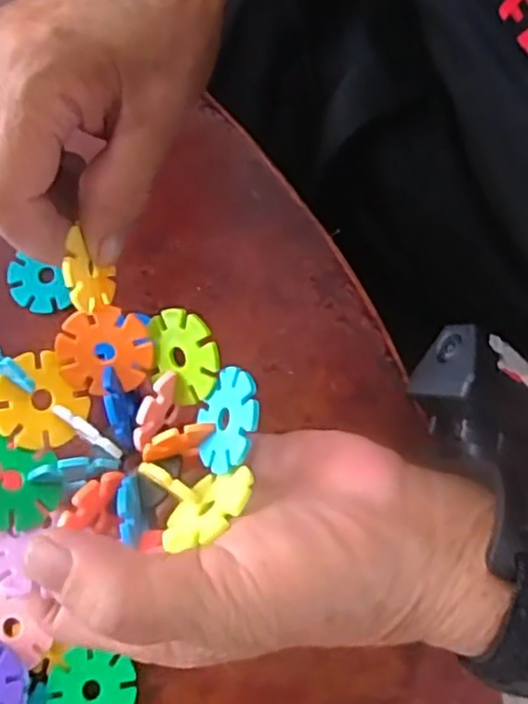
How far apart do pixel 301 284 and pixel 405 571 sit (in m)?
0.131

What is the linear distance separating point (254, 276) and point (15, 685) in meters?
0.177

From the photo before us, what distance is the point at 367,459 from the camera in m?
0.219

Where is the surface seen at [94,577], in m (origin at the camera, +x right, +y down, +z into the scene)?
(-0.042, 0.054, 0.178)

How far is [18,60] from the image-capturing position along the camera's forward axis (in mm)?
180

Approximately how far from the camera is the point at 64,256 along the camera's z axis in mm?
218

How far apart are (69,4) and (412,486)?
0.175 m

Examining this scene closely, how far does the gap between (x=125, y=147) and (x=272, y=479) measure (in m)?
0.117

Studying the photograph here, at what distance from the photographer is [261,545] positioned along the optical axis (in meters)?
0.188

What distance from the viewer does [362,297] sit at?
0.946 ft

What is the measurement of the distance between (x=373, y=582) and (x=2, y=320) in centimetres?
18.4

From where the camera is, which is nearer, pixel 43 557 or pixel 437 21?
pixel 43 557

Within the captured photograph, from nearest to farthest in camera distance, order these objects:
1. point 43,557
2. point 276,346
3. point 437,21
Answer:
point 43,557 < point 437,21 < point 276,346

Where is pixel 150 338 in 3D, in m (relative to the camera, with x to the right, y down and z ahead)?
(-0.038, -0.006, 0.233)

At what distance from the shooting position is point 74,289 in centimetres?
22.2

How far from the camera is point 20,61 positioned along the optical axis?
0.590 ft

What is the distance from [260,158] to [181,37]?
93 millimetres

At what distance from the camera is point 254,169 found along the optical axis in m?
0.293

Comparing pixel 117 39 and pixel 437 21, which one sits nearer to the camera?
pixel 117 39

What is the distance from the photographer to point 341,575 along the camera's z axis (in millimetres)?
189

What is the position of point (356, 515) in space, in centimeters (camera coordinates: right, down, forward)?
(2.6, 4.4, 19.8)

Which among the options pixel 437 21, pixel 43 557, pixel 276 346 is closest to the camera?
pixel 43 557
